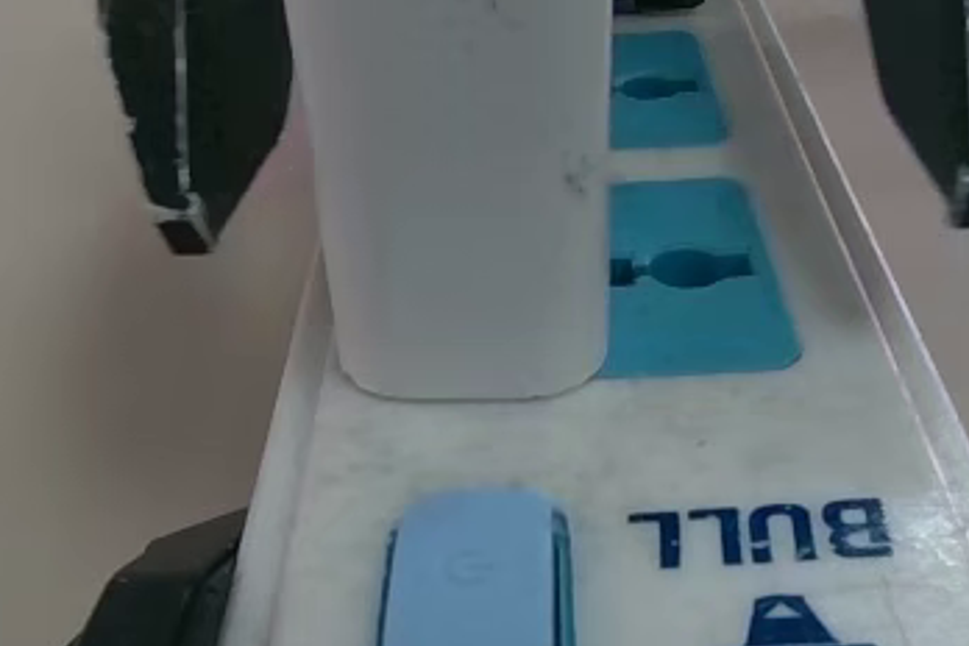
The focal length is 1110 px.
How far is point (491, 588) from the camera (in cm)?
7.1
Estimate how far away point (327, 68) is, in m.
0.076
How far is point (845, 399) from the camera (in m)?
0.087
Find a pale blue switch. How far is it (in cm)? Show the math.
Location: (471, 641)
Edges: (385, 609), (555, 609)
Size in pixels = 555 - 385 = 170 px
Actual size: about 1.1 cm
Depth = focal length * actual size / size in pixels = 1110 * 1.1 / 170 = 7.2 cm
